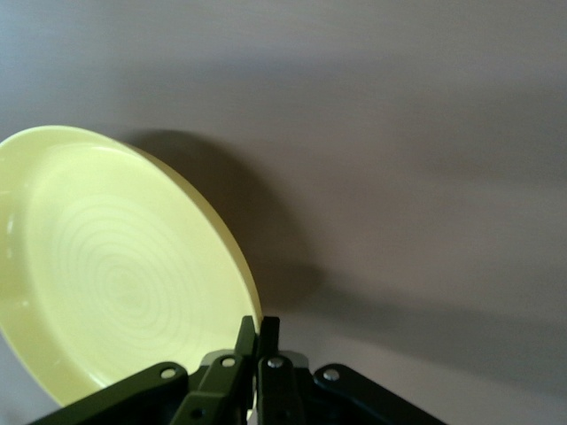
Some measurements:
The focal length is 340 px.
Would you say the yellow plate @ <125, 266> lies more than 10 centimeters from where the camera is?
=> Yep
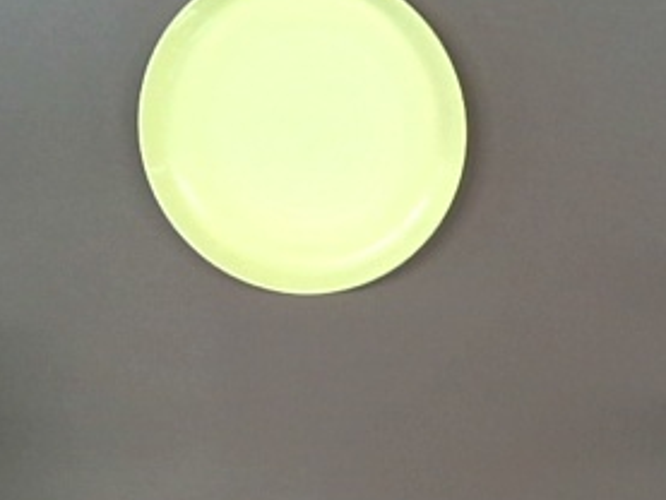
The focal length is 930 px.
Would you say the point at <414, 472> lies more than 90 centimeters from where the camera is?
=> Nope
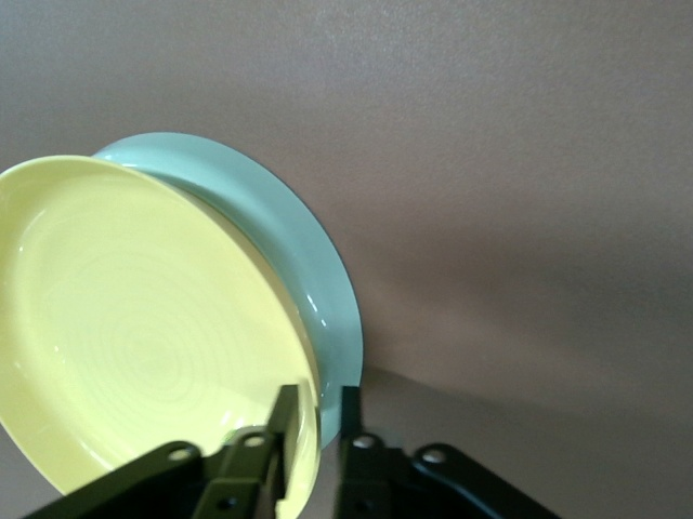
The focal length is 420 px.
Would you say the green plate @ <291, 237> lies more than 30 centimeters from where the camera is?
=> Nope
